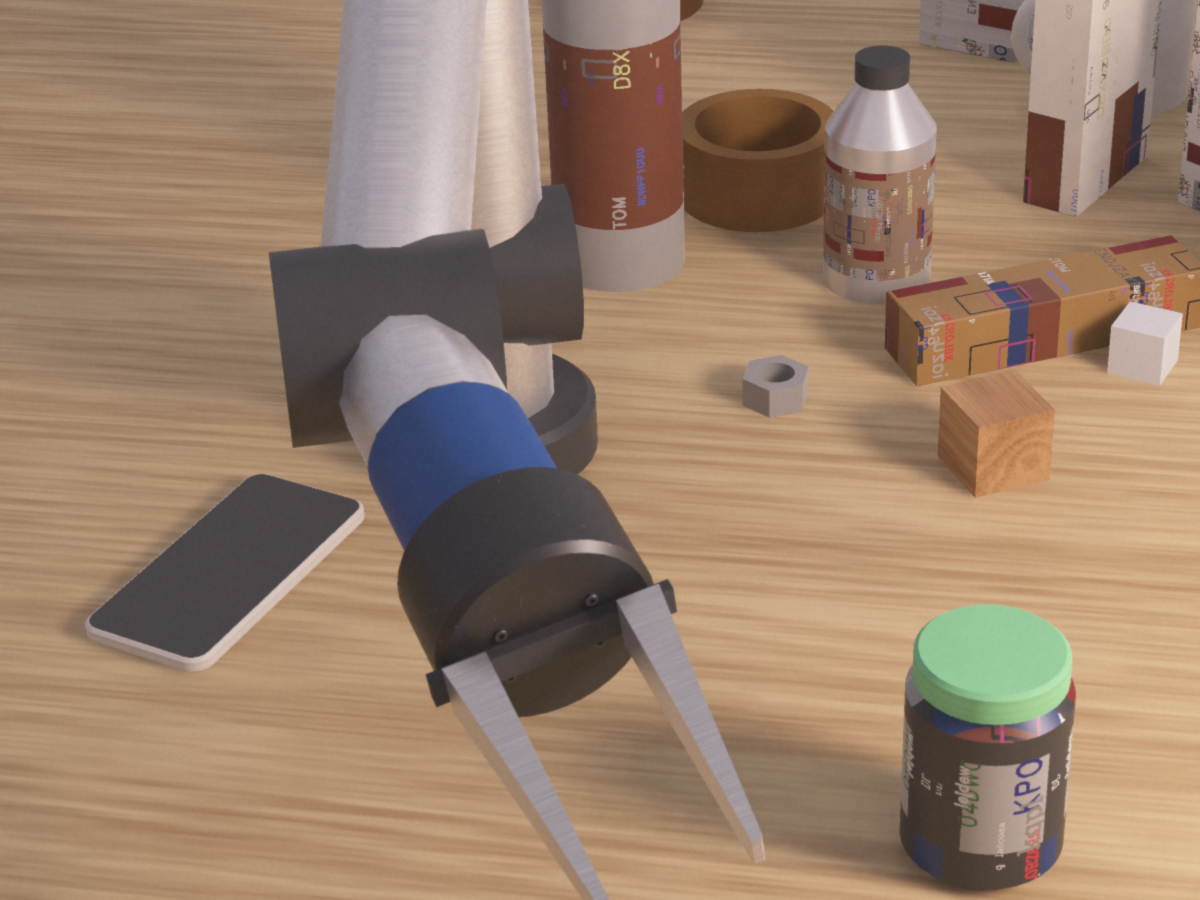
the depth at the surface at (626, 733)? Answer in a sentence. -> The camera sees the surface at (626, 733) at a depth of 1.10 m.
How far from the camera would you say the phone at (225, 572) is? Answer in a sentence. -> The camera is separated from the phone at (225, 572) by 1.20 m.
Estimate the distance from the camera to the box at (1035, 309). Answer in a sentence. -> Measured from the camera, the box at (1035, 309) is 1.33 m away.
